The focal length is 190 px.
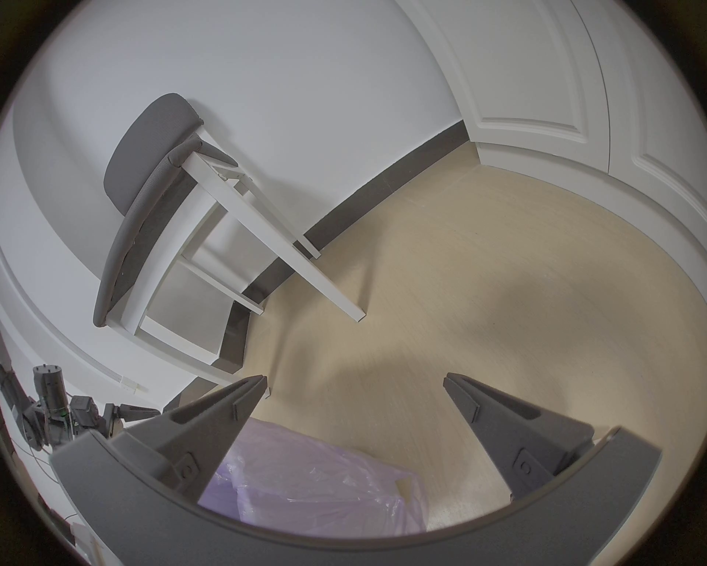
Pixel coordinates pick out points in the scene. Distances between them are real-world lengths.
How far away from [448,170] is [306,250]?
0.602 m

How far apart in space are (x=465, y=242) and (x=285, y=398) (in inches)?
21.79

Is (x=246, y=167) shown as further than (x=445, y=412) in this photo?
Yes

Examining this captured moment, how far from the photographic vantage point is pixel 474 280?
31.7 cm

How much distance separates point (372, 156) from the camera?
593 mm

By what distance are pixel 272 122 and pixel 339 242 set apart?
0.459 meters

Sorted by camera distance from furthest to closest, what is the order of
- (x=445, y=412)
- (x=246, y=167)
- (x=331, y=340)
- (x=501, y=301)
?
(x=246, y=167) → (x=331, y=340) → (x=501, y=301) → (x=445, y=412)

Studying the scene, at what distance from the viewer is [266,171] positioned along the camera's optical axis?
0.530 meters

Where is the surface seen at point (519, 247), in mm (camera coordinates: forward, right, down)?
(291, 320, -70)

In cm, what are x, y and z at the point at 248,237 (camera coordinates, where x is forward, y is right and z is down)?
(63.1, -38.2, -16.6)

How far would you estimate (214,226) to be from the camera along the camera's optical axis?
1.644 feet

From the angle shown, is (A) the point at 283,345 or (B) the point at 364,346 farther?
(A) the point at 283,345

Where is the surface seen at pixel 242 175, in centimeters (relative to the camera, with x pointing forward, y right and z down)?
(46.0, -32.1, -31.1)

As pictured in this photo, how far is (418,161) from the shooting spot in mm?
638

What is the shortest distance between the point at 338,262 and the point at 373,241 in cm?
13.1

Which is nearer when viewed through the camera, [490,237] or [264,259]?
[490,237]

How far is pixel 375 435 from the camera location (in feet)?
0.849

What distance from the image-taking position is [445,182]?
1.771 ft

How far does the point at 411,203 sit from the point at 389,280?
0.995ft

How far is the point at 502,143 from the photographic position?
1.129 feet

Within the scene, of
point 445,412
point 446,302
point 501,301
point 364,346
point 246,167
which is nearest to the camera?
point 445,412

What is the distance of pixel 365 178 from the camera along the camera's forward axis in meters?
0.633

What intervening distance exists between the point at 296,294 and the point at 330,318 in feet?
0.741
